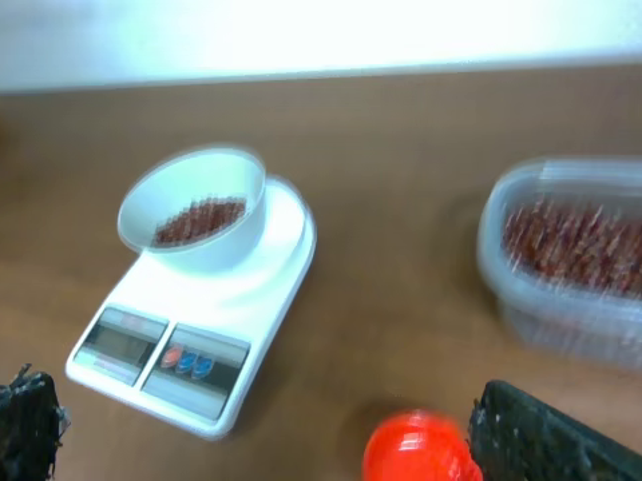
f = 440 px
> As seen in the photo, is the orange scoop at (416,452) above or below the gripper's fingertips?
below
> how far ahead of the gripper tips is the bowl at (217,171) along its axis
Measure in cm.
30.3
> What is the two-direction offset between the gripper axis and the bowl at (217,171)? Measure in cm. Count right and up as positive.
[-5.0, -3.4]
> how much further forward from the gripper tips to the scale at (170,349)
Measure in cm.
18.6
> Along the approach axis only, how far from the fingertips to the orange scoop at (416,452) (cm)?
9.1
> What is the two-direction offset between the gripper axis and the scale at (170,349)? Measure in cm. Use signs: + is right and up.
[-7.6, -13.6]
